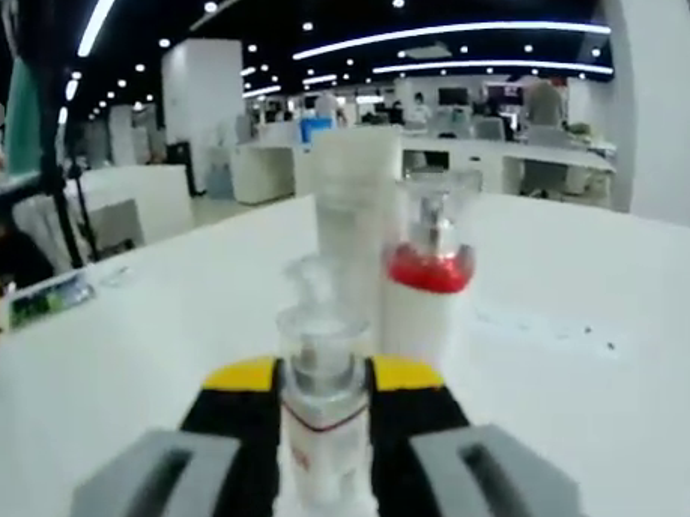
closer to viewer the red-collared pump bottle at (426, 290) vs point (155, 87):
red-collared pump bottle at (426, 290)
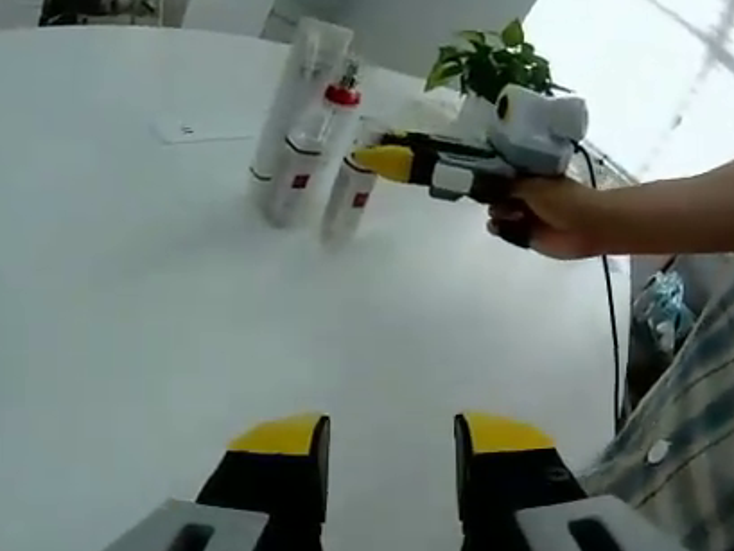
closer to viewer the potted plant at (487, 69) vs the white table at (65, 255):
white table
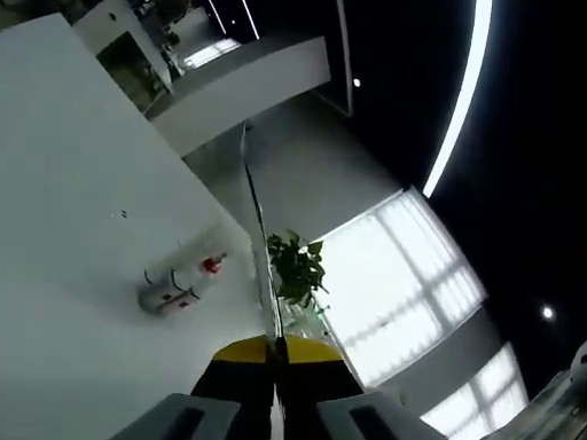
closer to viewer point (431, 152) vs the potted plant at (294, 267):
potted plant at (294, 267)
